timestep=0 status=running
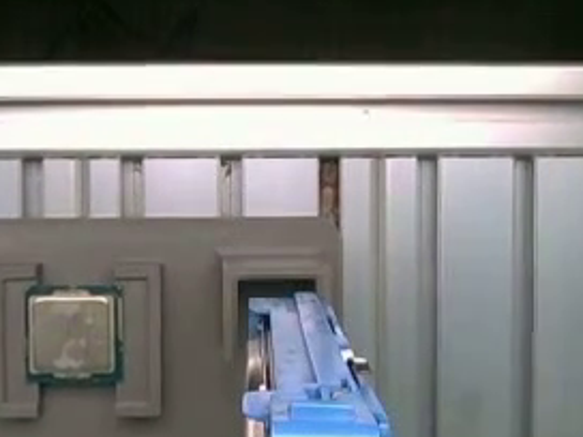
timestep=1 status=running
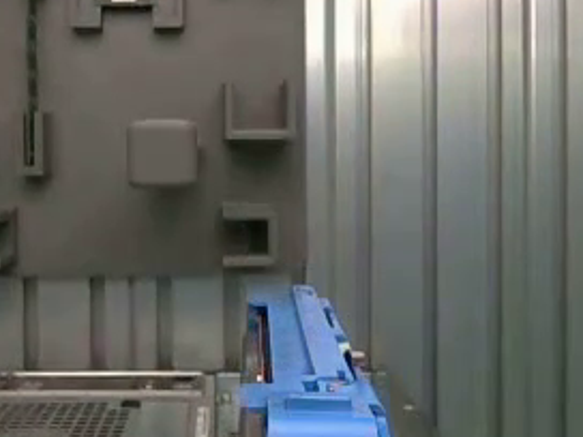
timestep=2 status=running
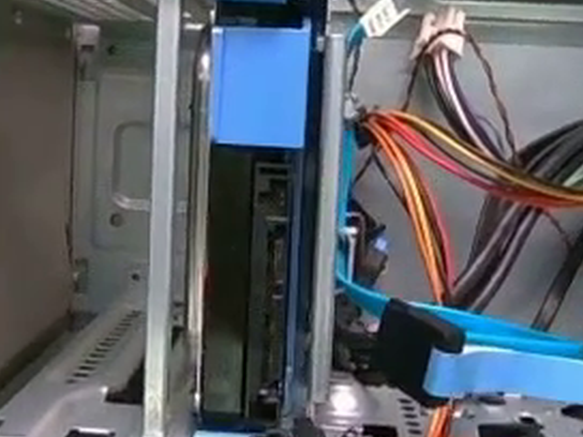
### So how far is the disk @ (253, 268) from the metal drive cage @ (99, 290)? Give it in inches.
6.7

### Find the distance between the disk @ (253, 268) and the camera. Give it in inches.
7.7

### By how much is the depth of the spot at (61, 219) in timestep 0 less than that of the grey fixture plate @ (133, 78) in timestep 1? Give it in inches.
6.1

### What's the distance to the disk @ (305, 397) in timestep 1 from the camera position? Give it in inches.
5.6

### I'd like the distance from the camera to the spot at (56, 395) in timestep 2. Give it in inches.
9.1

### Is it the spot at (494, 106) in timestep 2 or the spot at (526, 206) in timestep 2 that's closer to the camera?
spot at (526, 206) in timestep 2

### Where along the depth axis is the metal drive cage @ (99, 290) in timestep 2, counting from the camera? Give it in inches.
13.7

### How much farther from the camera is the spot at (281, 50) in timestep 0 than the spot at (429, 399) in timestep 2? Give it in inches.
39.6

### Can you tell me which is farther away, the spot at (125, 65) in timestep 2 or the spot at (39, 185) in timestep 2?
spot at (125, 65) in timestep 2

